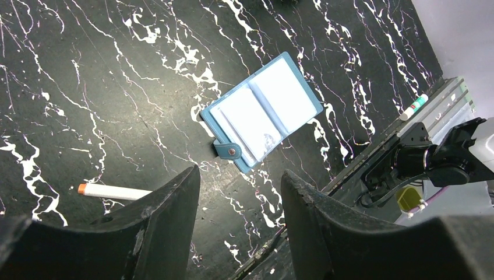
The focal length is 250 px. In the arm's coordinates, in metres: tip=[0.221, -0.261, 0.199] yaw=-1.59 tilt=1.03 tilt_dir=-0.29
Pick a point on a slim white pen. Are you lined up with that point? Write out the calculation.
Slim white pen: pixel (91, 189)
Going straight down, the gripper lands at: (180, 168)
Gap right in the picture: about -0.096 m
Gap up in the picture: about -0.023 m
Picture right, in the arm's axes = (cos(yaw), sin(yaw)) = (cos(-1.59), sin(-1.59)) = (-0.019, -1.000)
Picture up, in the arm's axes = (-sin(yaw), cos(yaw)) = (1.000, -0.019)
Move = gap right * picture right + gap up * picture up = -0.096 * (-0.019, -1.000) + (-0.023) * (1.000, -0.019) = (-0.021, 0.096) m
Target = tip + move = (0.221, -0.261) + (-0.021, 0.096) = (0.200, -0.165) m
Length of the move = sqrt((-0.021)^2 + 0.096^2) = 0.098 m
Lined up (within 0.02 m)? 0.098 >= 0.02, so no
